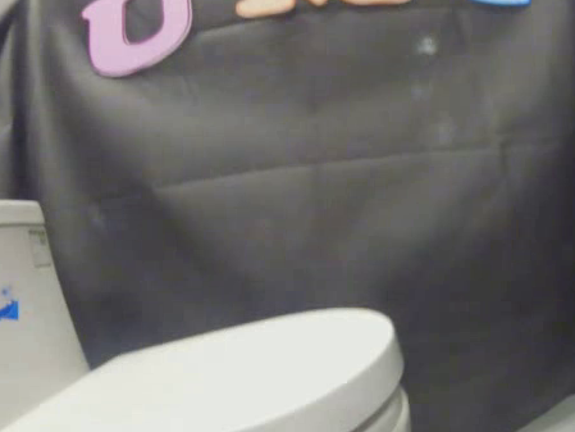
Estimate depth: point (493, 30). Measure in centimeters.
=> 71.9 cm
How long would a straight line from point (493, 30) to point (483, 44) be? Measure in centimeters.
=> 5.4 cm
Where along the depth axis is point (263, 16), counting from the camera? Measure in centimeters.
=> 78.4 cm
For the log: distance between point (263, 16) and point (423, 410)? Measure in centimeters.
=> 96.5 cm
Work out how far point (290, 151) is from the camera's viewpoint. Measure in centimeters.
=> 76.2 cm
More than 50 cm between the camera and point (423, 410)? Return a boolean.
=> True
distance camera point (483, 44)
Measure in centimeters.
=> 72.1 cm
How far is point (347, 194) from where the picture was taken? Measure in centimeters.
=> 73.6 cm
